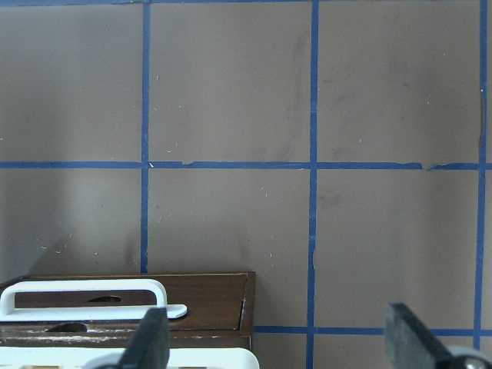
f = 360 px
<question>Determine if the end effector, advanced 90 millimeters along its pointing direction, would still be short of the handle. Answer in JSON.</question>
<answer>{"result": true}</answer>
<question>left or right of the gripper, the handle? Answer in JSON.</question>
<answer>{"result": "left"}</answer>
